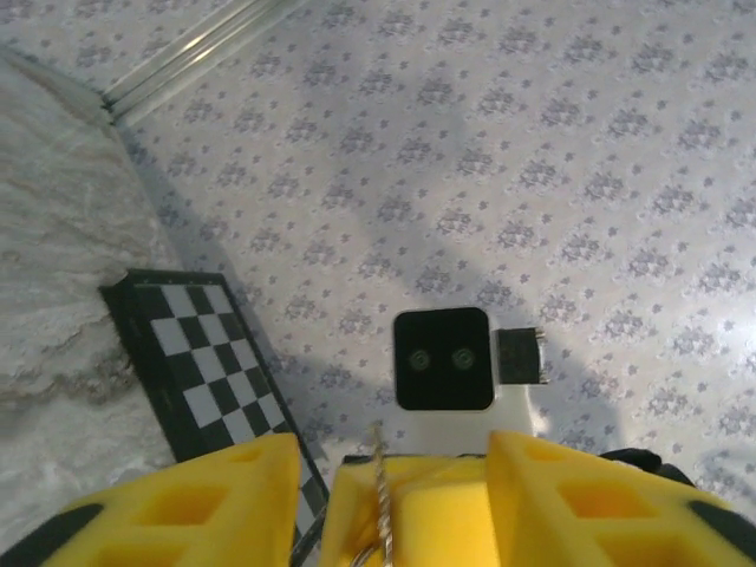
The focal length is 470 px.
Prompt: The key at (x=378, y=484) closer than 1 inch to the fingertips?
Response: yes

